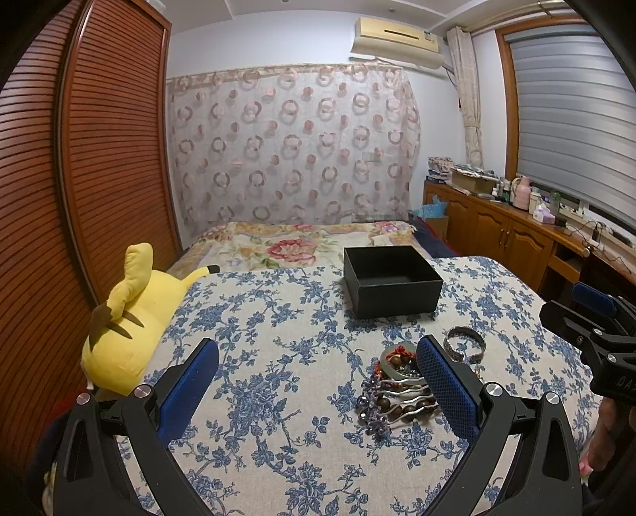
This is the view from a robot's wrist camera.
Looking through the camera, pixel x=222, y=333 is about 1.0 ft away.
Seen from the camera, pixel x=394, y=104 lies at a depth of 5.8 ft.
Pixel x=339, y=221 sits 7.5 ft from the camera.
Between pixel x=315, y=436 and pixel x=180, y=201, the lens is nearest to pixel x=315, y=436.
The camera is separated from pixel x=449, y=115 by 6.0 ft.
